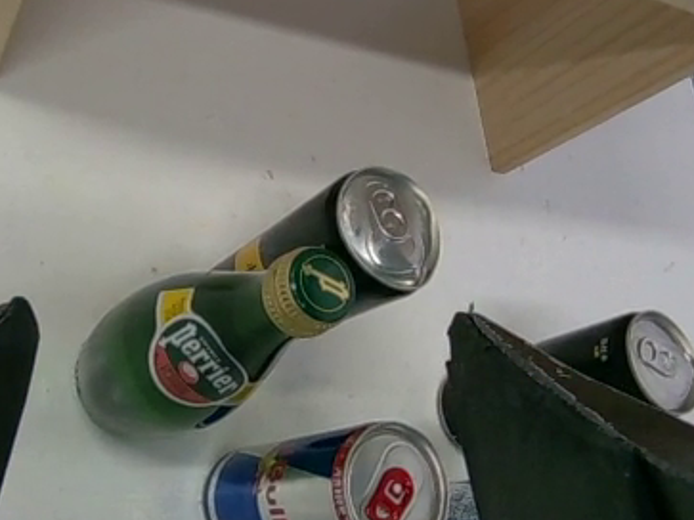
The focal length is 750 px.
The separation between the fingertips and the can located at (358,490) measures 16.3 cm.
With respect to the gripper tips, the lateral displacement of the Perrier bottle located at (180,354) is 2.8 cm to the left.
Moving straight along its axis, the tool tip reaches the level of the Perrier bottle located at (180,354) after 6.4 cm.
